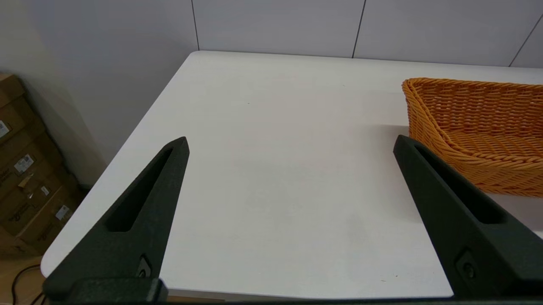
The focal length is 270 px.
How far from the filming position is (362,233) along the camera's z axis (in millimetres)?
322

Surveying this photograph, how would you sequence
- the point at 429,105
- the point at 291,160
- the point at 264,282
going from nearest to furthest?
the point at 264,282 → the point at 291,160 → the point at 429,105

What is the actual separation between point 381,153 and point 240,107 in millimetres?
257

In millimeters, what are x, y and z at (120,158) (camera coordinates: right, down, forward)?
(-222, 3, 390)

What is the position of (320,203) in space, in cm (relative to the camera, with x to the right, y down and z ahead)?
(5.8, 6.0, 35.3)

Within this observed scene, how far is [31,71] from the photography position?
759 millimetres

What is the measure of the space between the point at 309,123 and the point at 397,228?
0.227 m

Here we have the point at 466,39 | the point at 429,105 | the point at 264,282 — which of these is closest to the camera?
the point at 264,282

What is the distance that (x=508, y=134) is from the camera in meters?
0.491

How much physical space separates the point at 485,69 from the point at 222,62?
66.9 centimetres

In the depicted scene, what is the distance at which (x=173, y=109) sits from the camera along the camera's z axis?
19.26 inches

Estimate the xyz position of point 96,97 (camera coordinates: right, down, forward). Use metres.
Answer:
(-0.530, -0.174, 0.804)

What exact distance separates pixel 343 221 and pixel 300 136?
0.171 metres

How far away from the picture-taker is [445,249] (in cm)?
8.7

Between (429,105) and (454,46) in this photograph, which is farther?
(454,46)

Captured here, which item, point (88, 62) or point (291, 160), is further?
point (88, 62)

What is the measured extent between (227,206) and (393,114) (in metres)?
0.365

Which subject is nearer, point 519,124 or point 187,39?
point 519,124

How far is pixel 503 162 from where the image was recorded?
1.004ft

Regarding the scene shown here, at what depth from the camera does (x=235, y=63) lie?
2.116 feet

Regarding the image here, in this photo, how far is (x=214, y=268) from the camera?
28.2cm

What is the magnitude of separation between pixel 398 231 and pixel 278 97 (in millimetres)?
328

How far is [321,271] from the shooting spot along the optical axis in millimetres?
285
